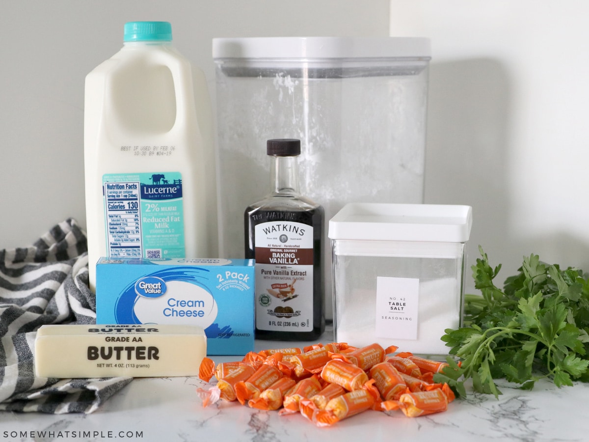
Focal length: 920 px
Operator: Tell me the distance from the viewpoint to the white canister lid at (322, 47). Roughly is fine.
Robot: about 76 centimetres
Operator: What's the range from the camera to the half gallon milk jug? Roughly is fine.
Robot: about 75 centimetres
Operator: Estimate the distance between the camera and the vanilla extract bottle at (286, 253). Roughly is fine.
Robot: about 74 centimetres
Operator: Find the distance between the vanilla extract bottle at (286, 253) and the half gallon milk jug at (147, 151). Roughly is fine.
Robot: about 14 centimetres
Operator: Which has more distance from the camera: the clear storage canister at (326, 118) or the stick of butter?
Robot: the clear storage canister
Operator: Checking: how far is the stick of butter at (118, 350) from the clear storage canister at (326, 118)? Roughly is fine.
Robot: about 27 centimetres
